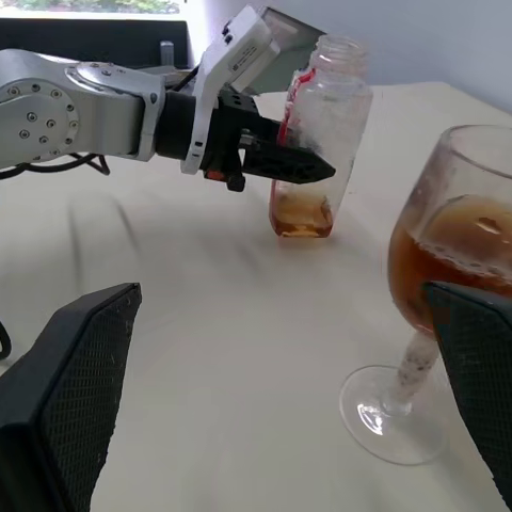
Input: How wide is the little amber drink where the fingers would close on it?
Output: 5.7 centimeters
